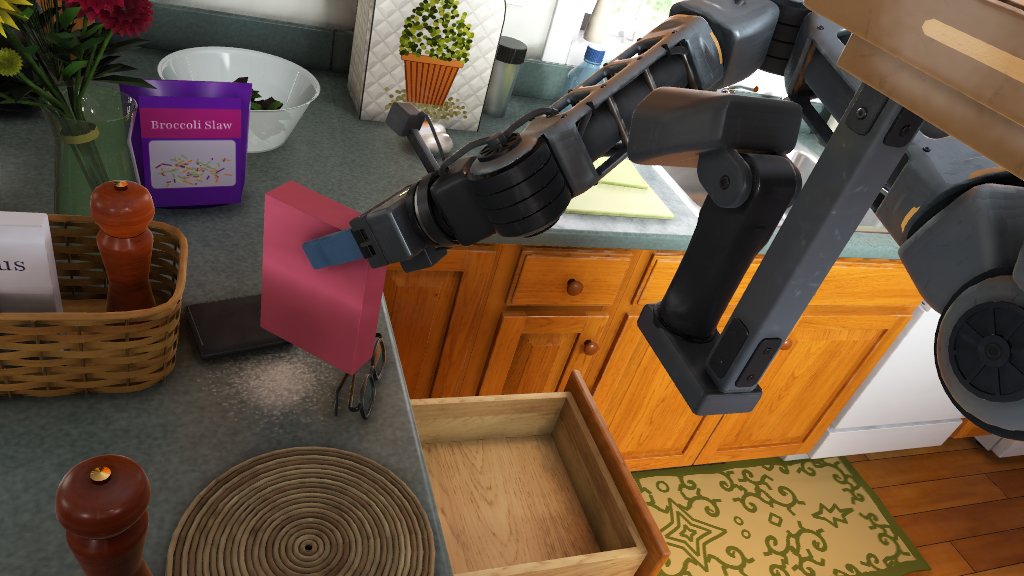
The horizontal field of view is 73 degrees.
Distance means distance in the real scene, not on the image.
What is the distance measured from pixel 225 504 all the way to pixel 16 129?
0.804 meters

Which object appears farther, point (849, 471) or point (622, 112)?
point (849, 471)

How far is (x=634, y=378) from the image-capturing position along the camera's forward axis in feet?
5.395

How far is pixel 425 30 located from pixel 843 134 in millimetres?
1124

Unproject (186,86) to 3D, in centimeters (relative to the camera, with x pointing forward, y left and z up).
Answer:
(96.0, 45.0, 27.9)

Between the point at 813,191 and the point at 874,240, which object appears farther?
the point at 874,240

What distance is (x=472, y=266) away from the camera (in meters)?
1.279

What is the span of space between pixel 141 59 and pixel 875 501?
2.393m

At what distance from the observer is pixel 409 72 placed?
140.2 cm

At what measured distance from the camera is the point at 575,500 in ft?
3.314

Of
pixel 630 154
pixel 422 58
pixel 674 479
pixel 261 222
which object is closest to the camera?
pixel 630 154

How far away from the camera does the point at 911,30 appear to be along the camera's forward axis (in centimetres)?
27.3

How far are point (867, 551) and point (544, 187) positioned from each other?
202.3 cm

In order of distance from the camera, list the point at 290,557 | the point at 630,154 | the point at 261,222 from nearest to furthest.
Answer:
the point at 630,154 < the point at 290,557 < the point at 261,222

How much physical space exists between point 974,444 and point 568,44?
7.258 ft

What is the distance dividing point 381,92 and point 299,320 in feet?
2.594

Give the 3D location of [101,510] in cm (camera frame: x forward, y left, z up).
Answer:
(46.5, 27.5, -14.9)

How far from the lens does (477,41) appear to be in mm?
1404

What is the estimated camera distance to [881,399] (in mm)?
2066

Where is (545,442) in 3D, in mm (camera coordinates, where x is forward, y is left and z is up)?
(1085, -52, -242)

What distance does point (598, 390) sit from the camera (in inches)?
64.18

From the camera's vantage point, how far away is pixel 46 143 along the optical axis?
3.572 feet
